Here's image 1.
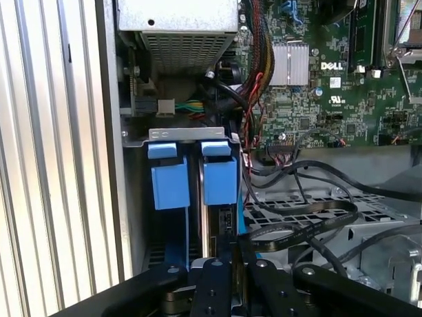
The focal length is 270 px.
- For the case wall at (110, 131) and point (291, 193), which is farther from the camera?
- point (291, 193)
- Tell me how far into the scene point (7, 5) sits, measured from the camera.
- 10 inches
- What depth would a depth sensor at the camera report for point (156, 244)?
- 10 inches
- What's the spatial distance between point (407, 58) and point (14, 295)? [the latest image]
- 21 inches
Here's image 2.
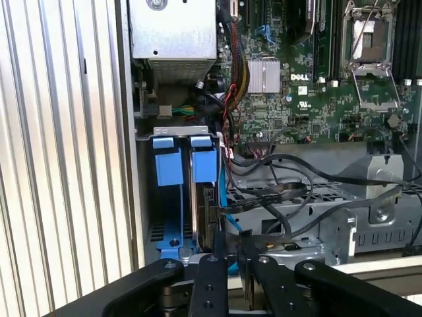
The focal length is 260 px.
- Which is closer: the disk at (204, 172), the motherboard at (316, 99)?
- the disk
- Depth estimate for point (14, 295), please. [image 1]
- 12 inches
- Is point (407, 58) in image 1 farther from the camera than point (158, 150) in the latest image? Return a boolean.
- true
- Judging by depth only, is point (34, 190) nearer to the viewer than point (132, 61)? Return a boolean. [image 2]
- false
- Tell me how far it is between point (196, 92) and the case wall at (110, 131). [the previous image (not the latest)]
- 6 inches
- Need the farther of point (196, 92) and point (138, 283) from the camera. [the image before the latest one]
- point (196, 92)
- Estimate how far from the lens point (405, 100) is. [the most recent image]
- 15 inches
